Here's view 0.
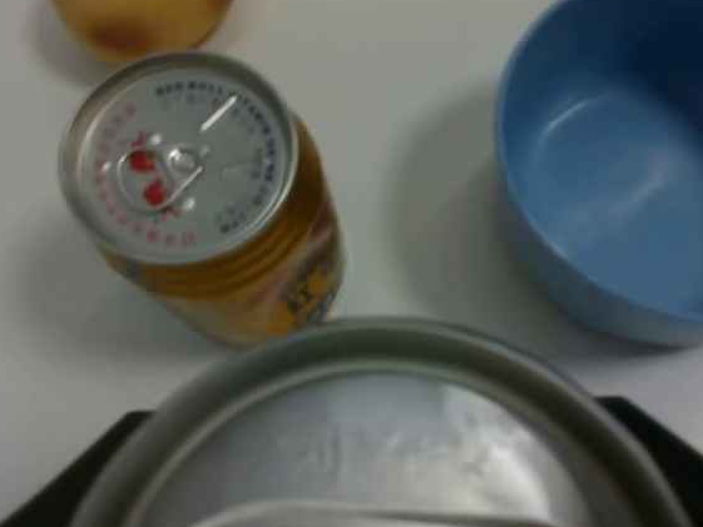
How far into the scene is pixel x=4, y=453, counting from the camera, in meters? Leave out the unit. 0.22
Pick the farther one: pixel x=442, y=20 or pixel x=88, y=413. pixel x=442, y=20
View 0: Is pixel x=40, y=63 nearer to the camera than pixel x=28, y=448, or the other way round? pixel x=28, y=448
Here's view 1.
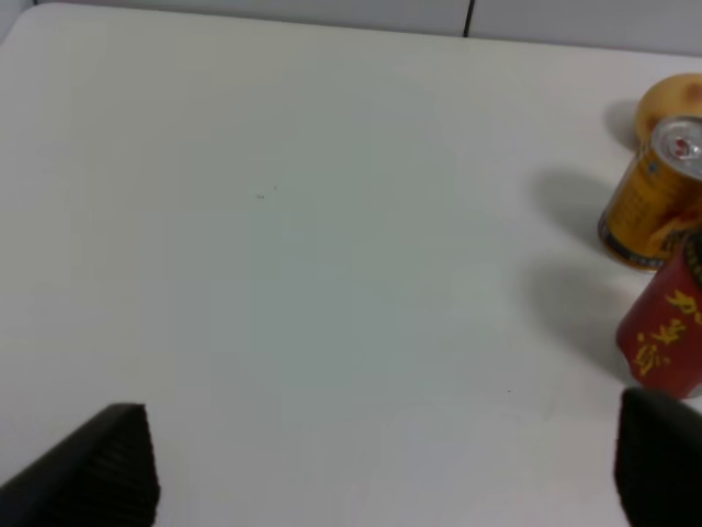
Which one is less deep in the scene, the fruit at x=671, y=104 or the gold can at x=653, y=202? gold can
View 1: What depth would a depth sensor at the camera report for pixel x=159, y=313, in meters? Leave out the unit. 0.39
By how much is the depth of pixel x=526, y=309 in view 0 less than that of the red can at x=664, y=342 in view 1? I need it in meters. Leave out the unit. 0.12
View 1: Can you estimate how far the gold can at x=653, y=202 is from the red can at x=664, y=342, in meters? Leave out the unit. 0.09
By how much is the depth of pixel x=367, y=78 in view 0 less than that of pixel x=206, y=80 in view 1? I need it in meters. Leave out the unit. 0.24
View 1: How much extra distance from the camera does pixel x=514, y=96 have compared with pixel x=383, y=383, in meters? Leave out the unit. 0.18
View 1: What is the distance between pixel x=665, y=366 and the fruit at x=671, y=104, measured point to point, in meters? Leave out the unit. 0.21
